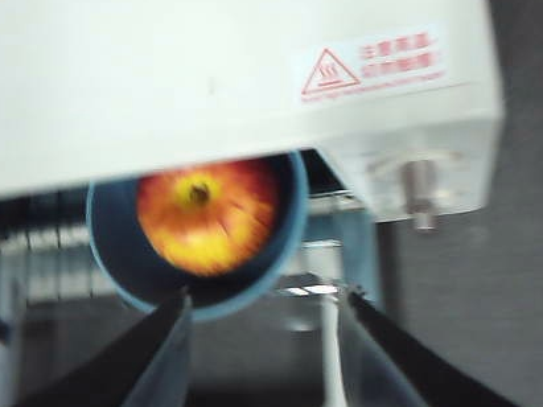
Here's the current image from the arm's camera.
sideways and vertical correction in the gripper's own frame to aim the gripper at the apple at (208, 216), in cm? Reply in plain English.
The alignment correction needed for the apple at (208, 216) in the end effector's frame is 2.9 cm to the left and 4.0 cm down.
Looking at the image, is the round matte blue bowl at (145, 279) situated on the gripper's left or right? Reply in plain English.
To grasp the round matte blue bowl at (145, 279), the jaws have to slide left.
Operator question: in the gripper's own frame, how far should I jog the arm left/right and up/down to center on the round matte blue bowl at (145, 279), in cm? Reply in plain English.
The in-plane displacement from the gripper axis to the round matte blue bowl at (145, 279) amounts to 6.3 cm to the left and 8.1 cm down.
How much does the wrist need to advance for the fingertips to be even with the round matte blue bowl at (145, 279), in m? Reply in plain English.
The forward distance from the fingertips along the approach axis to the round matte blue bowl at (145, 279) is 0.155 m.
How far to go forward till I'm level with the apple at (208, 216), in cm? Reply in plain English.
Only counting the approach direction, the apple at (208, 216) is forward of the fingertip plane by 14.2 cm.
